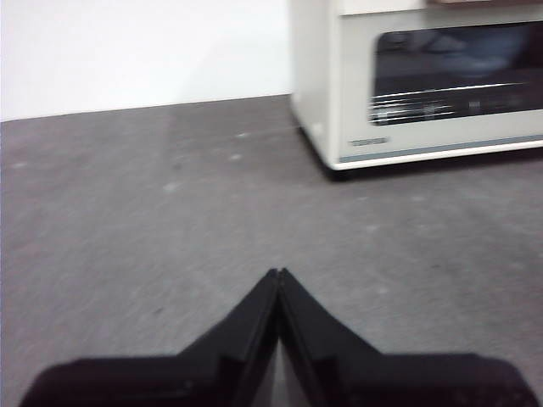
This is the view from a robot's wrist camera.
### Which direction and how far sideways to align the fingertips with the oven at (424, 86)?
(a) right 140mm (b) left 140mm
(a)

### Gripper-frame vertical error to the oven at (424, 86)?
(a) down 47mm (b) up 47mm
(b)

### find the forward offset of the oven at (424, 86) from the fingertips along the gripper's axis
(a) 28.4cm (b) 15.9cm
(a)

